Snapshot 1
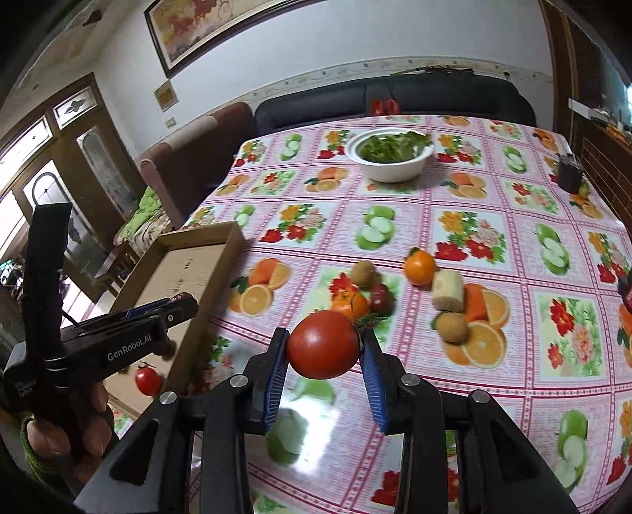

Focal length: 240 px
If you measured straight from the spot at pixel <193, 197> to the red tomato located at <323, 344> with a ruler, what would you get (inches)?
60.9 inches

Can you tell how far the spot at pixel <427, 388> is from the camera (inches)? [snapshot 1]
2.7 inches

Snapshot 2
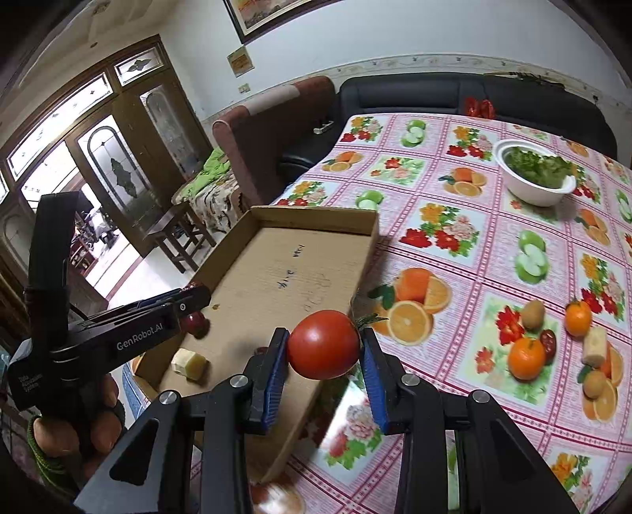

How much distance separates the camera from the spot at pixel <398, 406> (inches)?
2.6 inches

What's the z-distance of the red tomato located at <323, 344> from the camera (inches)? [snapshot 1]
4.0 inches

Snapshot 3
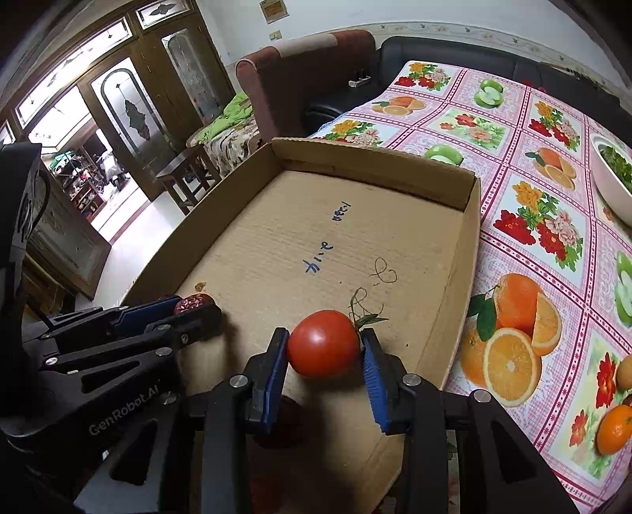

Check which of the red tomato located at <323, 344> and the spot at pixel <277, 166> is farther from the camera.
The spot at pixel <277, 166>

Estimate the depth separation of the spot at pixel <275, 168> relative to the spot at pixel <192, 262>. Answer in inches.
1.9 inches

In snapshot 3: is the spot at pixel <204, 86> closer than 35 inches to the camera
Nope

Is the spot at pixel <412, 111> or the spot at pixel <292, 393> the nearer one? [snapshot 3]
The spot at pixel <292, 393>

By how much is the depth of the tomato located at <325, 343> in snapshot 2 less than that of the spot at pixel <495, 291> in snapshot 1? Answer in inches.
3.9 inches

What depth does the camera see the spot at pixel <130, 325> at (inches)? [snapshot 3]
4.4 inches

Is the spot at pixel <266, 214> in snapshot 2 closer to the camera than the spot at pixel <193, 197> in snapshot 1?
Yep

